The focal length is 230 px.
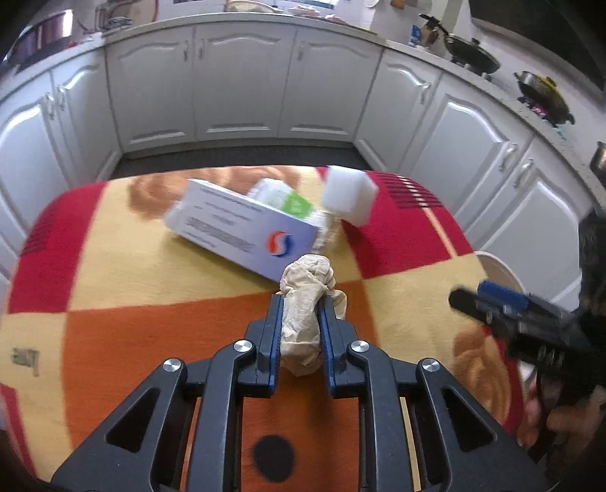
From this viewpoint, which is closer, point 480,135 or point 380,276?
point 380,276

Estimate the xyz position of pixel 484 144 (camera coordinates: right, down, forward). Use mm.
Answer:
(581, -325, 507)

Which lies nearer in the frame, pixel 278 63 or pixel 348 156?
pixel 278 63

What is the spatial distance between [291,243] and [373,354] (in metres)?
0.092

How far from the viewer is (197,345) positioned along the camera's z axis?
0.130 metres

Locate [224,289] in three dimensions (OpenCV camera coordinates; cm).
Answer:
(-5.3, 3.0, 15.7)

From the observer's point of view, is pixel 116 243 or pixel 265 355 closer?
pixel 265 355

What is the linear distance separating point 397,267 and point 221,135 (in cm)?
117.5

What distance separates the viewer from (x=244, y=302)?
0.505ft

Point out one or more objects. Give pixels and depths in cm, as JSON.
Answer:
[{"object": "crumpled brown paper wad", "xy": [307, 303], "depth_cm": 10.7}, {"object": "red-and-blue logo", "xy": [280, 243], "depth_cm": 15.0}, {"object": "white foam block", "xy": [350, 199], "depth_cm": 16.6}, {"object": "green-and-white packet", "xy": [292, 203], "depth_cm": 19.0}]

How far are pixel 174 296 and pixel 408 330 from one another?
0.584ft

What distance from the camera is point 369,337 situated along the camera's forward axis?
0.154 m

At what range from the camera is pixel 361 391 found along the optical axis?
2.56 inches

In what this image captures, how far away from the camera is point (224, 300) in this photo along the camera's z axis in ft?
0.498

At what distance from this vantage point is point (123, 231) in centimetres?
16.7

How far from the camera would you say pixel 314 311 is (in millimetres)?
109

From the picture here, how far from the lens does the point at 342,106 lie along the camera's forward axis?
1091mm

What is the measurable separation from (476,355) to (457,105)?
2.691 feet
